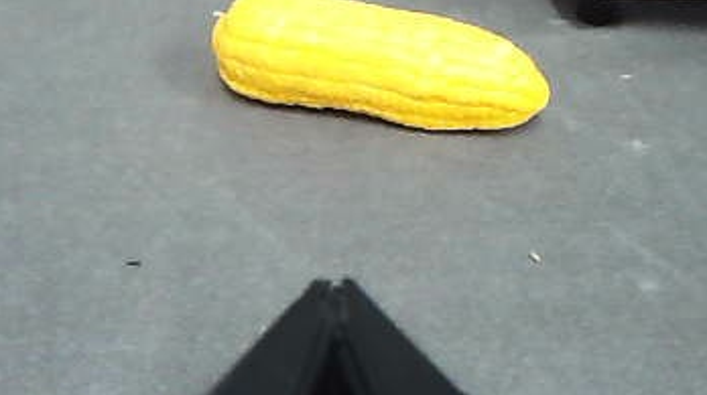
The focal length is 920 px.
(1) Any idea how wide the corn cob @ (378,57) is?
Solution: That'd be about 4.2 cm.
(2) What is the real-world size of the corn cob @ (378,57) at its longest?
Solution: 13.7 cm or so.
